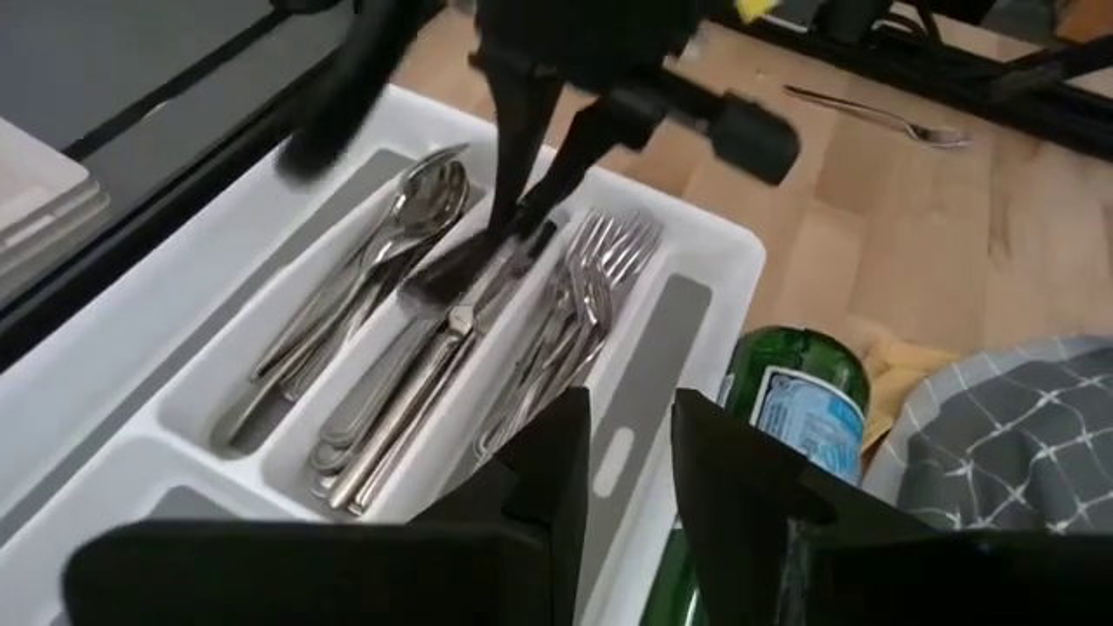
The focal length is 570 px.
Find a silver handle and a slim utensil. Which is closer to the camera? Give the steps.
Silver handle: at (430, 364), depth ≈ 32.0 cm
Slim utensil: at (941, 138), depth ≈ 52.4 cm
Compare the depths: 32.0 < 52.4
Answer: silver handle
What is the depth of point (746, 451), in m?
0.075
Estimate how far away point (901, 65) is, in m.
0.560
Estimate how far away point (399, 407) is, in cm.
30.5
